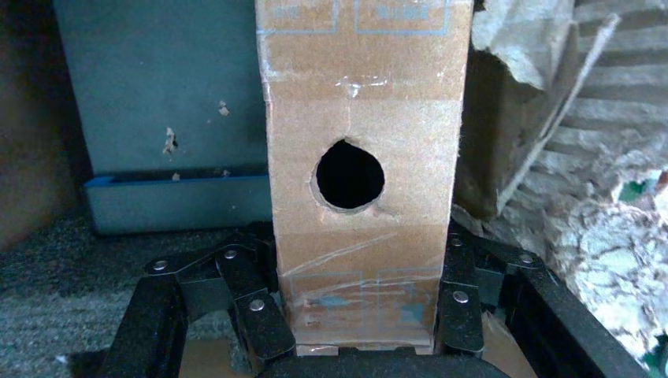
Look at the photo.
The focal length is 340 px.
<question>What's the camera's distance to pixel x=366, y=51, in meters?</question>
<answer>0.081m</answer>
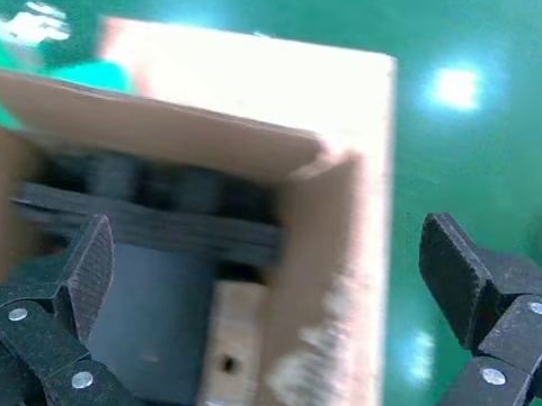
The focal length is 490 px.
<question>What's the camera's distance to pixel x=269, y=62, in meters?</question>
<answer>0.512m</answer>
